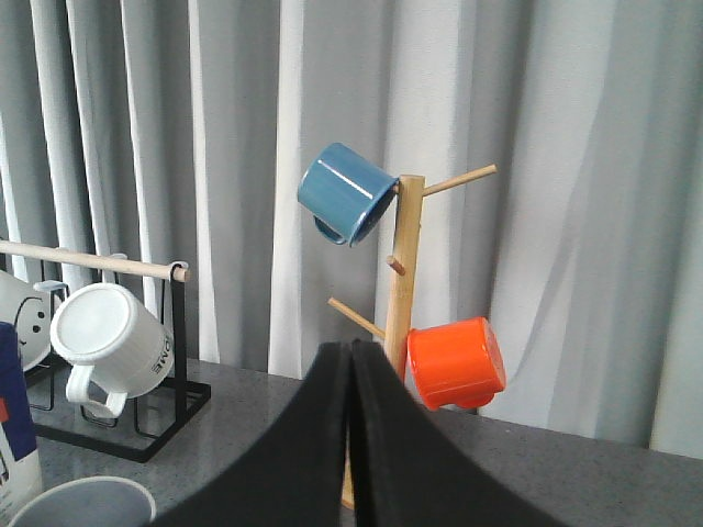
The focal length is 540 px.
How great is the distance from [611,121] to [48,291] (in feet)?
1.935

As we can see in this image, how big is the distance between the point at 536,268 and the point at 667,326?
0.153 meters

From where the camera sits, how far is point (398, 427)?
7.9 centimetres

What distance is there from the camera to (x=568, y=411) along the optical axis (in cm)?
60.7

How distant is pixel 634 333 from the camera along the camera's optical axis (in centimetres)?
58.8

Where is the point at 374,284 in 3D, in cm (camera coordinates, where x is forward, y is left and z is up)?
(68.5, -3.3, -4.3)

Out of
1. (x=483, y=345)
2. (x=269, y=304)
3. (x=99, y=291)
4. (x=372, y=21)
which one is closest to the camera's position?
(x=483, y=345)

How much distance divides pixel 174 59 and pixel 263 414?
0.433 metres

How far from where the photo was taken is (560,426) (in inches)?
24.19

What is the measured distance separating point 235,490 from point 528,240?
0.548 m

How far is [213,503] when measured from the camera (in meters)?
0.059

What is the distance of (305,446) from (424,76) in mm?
549

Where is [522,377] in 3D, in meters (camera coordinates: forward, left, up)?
(0.609, -0.196, -0.142)

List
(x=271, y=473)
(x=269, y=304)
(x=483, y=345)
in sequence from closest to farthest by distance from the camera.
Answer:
(x=271, y=473) < (x=483, y=345) < (x=269, y=304)

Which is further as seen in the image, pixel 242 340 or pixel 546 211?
pixel 242 340

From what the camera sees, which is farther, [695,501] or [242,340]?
[242,340]

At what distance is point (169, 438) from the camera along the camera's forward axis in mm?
563

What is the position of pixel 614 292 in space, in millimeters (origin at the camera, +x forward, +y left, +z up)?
(562, -275, -43)

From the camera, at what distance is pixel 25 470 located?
35.5cm

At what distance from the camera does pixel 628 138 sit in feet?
1.706

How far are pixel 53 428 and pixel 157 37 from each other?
44.8 centimetres

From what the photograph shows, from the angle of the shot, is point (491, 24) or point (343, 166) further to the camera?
point (491, 24)

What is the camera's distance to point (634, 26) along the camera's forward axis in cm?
49.4
